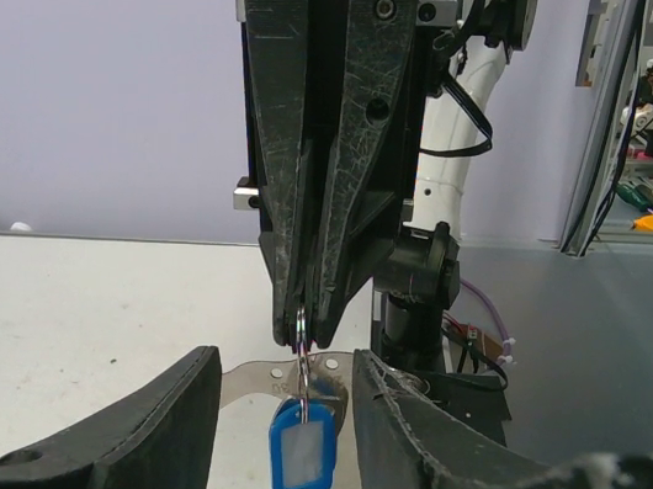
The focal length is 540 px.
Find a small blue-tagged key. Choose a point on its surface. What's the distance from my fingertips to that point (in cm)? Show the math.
Where the fingertips would meet: pixel (284, 357), depth: about 14.9 cm
Small blue-tagged key: pixel (303, 444), depth: about 16.0 cm
Forward = object depth - fingertip depth = 16.0 - 14.9 = 1.1 cm
Right of the fingertips: about 0.5 cm
Down from the fingertips: about 2.7 cm
Total distance = sqrt(forward^2 + right^2 + down^2) = sqrt(1.1^2 + 0.5^2 + 2.7^2) = 3.0 cm
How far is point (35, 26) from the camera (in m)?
0.77
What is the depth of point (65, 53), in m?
0.79
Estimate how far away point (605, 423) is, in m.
0.51
